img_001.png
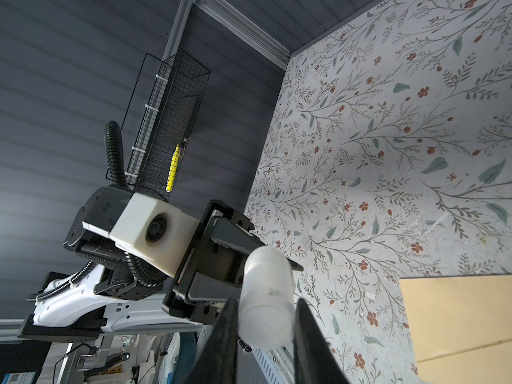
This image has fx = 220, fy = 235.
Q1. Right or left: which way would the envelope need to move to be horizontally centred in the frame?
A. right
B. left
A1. B.

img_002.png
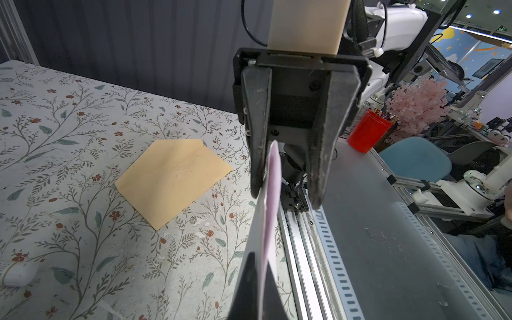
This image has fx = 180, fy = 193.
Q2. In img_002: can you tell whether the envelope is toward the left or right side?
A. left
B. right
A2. A.

